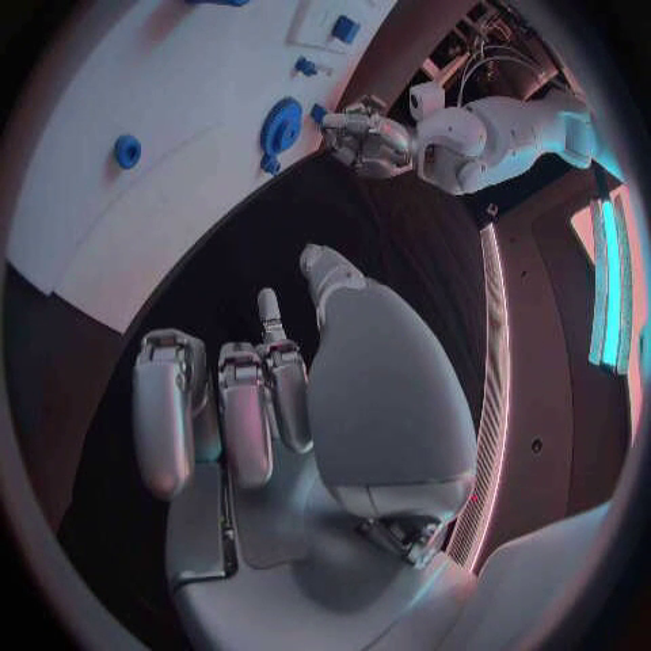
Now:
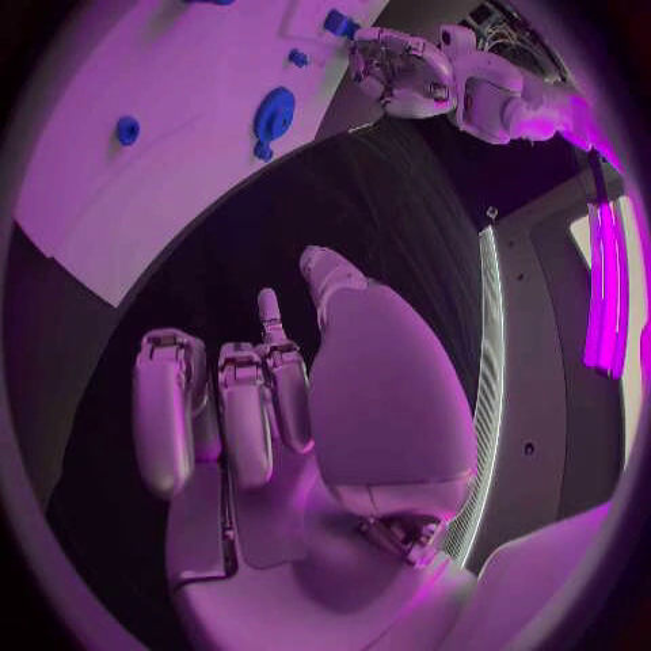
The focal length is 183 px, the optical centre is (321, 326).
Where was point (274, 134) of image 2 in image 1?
[282, 147]
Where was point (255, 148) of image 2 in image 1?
[262, 162]
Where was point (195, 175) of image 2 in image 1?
[203, 193]
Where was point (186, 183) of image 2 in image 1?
[193, 202]
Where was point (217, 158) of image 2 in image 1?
[225, 173]
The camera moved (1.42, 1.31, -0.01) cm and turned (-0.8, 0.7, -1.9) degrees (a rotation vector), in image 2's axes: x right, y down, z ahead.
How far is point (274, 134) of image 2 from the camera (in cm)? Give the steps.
Same point in image 1: (282, 147)
Lens distortion: too large to triangulate
Depth by eye ≈ 16.9 cm
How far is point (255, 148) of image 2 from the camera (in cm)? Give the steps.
Same point in image 1: (262, 162)
Lens distortion: too large to triangulate
Depth by eye ≈ 18.4 cm
